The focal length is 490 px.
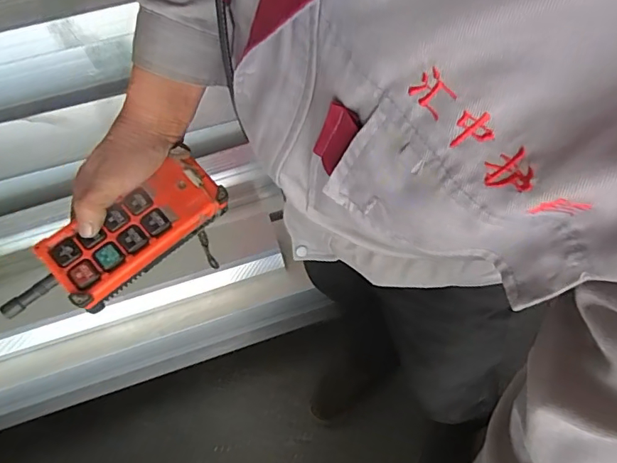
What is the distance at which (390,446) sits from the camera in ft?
3.65

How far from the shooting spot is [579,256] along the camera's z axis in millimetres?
181

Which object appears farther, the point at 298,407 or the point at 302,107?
the point at 298,407

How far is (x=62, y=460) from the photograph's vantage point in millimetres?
1193

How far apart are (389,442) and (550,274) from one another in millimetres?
1035

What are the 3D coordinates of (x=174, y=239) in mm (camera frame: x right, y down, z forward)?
(-121, 7, 453)

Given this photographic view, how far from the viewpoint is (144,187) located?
0.45m

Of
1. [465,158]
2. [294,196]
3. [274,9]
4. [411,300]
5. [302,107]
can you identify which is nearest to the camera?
[465,158]

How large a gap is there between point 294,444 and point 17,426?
0.65 m

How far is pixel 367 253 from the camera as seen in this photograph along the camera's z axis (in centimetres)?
45.9

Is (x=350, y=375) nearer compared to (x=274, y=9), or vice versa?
(x=274, y=9)

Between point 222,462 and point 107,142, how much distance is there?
965mm

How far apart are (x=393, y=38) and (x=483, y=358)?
1.760 feet

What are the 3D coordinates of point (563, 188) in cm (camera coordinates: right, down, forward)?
(8.2, -1.4, 15.4)

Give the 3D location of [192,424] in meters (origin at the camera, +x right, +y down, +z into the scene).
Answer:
(-0.283, 0.475, 1.226)

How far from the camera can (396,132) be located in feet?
0.65

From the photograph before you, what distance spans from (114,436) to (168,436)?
0.431 ft

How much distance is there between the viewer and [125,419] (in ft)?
4.10

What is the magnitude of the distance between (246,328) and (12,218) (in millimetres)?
599

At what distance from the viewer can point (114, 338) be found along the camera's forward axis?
1030mm

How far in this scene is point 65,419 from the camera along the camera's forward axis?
1.24 meters

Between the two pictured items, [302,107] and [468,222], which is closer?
[468,222]

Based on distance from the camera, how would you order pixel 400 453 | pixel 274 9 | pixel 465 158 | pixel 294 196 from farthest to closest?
pixel 400 453
pixel 294 196
pixel 274 9
pixel 465 158
